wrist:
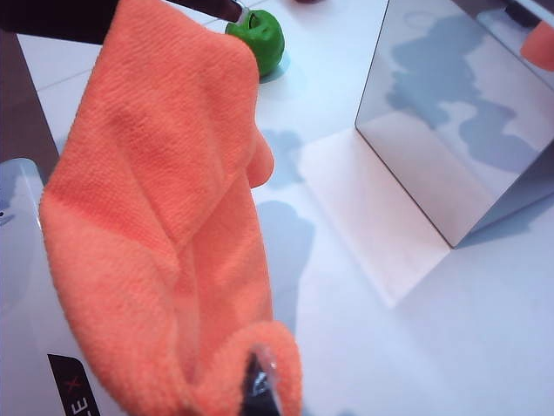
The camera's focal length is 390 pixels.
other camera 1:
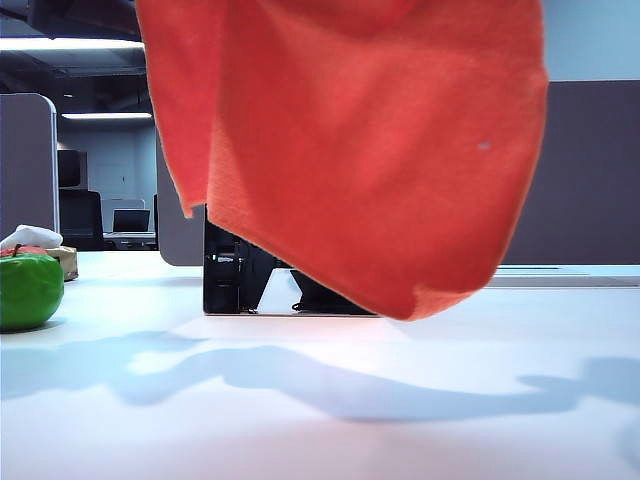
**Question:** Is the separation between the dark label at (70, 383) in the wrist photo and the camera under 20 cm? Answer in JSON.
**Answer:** {"value": false}

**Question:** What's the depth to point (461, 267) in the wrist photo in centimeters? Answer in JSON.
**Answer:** {"value_cm": 41.4}

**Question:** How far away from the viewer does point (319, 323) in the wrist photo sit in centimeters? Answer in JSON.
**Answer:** {"value_cm": 39.2}

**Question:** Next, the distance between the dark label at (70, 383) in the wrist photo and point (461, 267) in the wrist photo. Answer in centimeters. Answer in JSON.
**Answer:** {"value_cm": 40.4}

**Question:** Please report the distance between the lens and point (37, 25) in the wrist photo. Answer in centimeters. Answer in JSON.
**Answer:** {"value_cm": 19.9}

